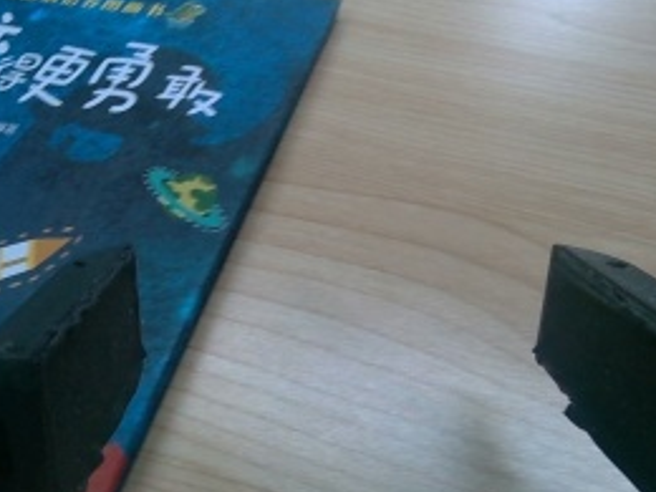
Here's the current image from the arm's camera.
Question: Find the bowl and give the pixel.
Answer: No bowl visible

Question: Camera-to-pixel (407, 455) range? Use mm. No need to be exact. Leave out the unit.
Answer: 123

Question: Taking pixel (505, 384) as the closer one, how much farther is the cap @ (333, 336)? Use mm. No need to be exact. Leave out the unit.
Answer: No cap visible

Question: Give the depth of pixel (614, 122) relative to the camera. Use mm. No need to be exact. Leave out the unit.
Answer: 175

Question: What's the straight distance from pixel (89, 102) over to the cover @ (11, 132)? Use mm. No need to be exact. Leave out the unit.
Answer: 26

